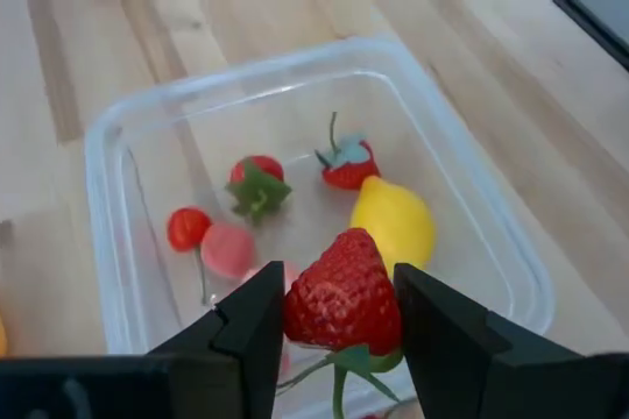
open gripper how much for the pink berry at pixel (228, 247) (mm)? 27mm or so.
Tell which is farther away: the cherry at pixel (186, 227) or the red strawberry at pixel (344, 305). That's the cherry.
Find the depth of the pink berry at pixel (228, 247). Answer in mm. About 196mm from the camera.
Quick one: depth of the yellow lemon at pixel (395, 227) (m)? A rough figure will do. Close to 0.19m.
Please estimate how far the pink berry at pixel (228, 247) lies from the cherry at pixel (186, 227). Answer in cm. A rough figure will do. Roughly 3cm in a straight line.
